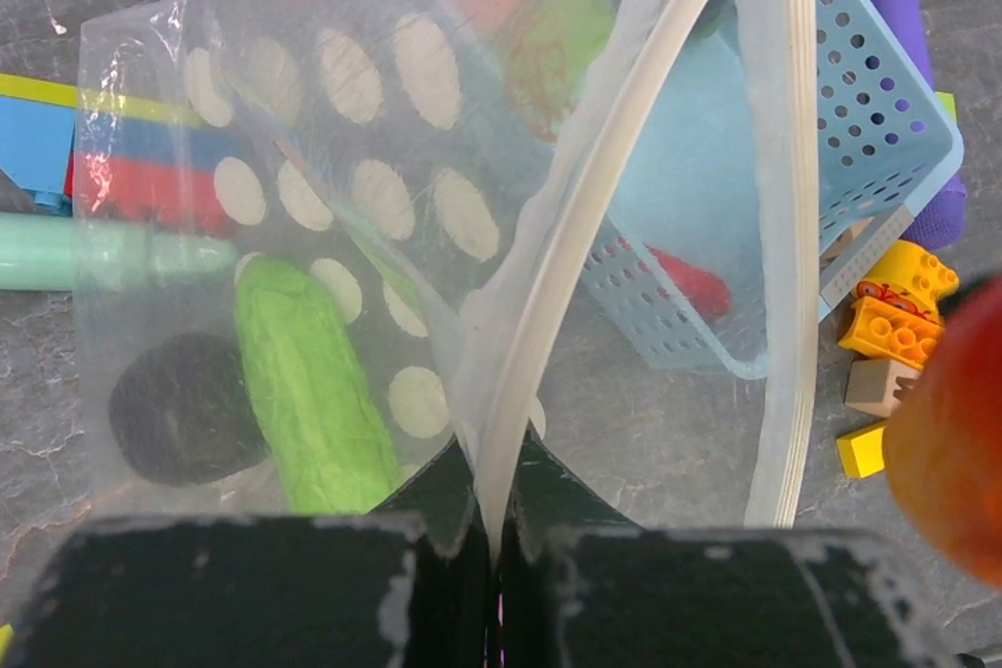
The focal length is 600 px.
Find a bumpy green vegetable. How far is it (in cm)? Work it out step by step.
Location: (324, 432)
Endpoints: (252, 407), (360, 365)
Size in pixels = √((360 - 252)² + (407 - 365)²) = 116 px
Physical size ≈ 4.4 cm
Depth = focal length × physical size / size in pixels = 600 × 4.4 / 116 = 22.8 cm
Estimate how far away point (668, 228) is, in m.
0.354
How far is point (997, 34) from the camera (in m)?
0.475
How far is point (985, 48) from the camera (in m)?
0.469
